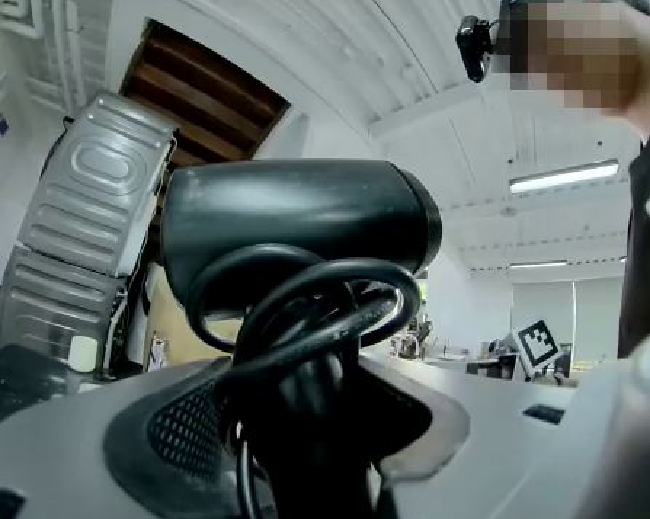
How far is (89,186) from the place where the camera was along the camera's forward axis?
0.57 metres

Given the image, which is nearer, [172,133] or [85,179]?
[85,179]

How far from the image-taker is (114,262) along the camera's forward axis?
0.68 metres

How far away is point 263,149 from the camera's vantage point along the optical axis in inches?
79.29

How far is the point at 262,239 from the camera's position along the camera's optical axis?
93 millimetres

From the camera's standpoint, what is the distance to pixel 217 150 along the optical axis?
1.65m

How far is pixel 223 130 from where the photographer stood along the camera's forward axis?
157.2 centimetres

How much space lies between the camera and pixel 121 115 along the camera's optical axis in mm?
640

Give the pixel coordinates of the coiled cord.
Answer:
(314, 307)

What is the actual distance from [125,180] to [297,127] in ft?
4.67

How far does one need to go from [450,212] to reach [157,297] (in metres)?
3.60

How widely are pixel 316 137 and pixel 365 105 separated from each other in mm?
558

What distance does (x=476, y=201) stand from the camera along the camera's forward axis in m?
2.78

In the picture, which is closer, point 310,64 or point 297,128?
point 310,64

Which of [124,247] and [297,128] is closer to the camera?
[124,247]

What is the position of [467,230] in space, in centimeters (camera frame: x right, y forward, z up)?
(230.2, 333.5, 44.4)

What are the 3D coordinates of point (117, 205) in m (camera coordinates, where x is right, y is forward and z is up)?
(-0.896, 0.679, 0.237)

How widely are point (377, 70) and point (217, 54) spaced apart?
1.21 meters
